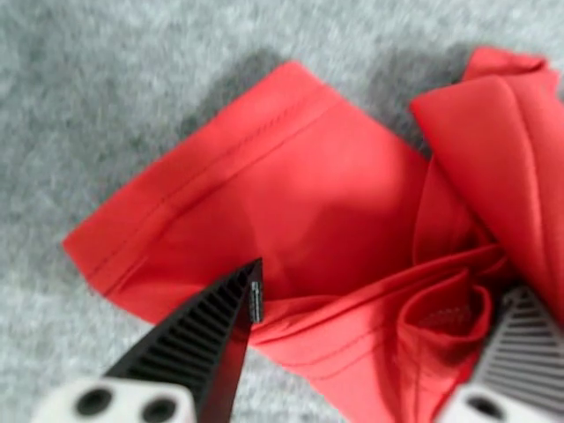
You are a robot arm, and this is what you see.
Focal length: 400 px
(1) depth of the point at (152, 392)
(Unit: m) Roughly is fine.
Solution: 0.07 metres
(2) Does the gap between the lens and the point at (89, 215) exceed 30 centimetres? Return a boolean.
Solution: false
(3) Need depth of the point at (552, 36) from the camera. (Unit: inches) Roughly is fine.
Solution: 5 inches
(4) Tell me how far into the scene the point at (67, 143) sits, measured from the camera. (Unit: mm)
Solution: 121 millimetres
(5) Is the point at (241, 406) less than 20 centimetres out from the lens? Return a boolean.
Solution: true
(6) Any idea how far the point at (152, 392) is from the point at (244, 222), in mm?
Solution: 61 millimetres
